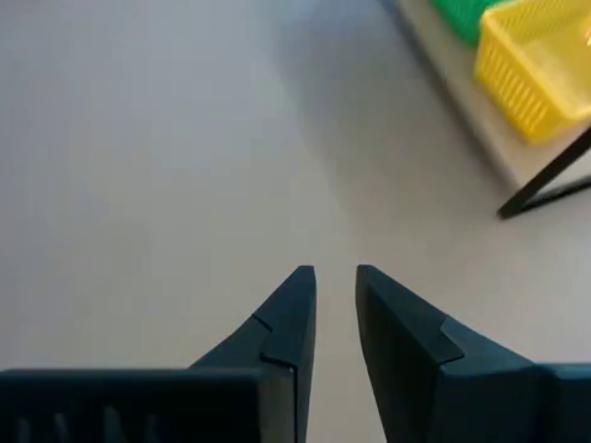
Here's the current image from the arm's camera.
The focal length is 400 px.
Query: Give the depth of pixel 488,291 relative to the camera.
Result: 33.6 centimeters
Query: Between pixel 14,363 and pixel 336,54, which is further from where the shot was taken?
Result: pixel 336,54
Query: I'd like the distance from the camera to pixel 254,334.
Result: 6.7 centimeters
Query: camera to pixel 576,303 distance pls
Result: 33.0 centimeters
Query: How much distance separates the camera from pixel 451,30?
Result: 39.3 centimeters
Query: For this image, determine the depth of pixel 91,137.
Result: 40.8 centimeters
